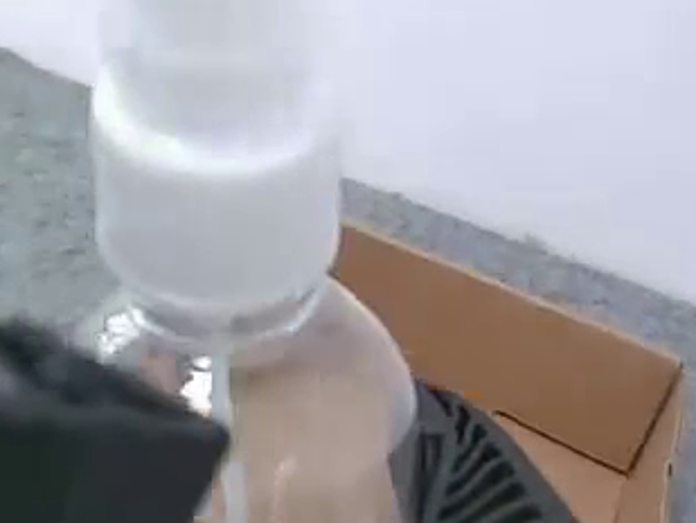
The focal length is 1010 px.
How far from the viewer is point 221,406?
3.70 inches

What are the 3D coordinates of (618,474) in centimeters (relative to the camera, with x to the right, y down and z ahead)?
(9.8, 7.7, 38.7)

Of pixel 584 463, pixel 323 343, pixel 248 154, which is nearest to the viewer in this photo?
pixel 248 154

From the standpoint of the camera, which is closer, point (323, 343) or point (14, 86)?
point (323, 343)

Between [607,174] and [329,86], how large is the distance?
141 millimetres

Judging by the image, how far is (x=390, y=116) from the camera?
0.508 meters

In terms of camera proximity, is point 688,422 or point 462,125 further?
point 462,125

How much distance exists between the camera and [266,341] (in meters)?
0.093

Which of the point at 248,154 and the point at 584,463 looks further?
the point at 584,463

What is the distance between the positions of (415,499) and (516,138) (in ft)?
1.333

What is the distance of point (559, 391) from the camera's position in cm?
37.9

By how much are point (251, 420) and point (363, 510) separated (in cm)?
1.5

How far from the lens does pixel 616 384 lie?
0.370m

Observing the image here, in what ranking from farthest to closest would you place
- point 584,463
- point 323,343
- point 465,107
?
point 465,107, point 584,463, point 323,343

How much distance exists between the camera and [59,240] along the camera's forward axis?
16.64 inches

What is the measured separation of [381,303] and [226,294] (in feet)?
0.997

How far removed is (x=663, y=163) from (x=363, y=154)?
144 millimetres

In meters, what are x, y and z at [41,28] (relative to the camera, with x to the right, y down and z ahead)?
(-0.168, -0.128, 0.539)

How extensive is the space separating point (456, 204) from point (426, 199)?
1.5 centimetres

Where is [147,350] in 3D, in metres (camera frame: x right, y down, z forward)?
(-0.019, 0.009, 0.096)

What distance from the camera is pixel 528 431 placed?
0.392 m

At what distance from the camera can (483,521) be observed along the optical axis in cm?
9.9

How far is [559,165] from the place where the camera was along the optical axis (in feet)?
1.632
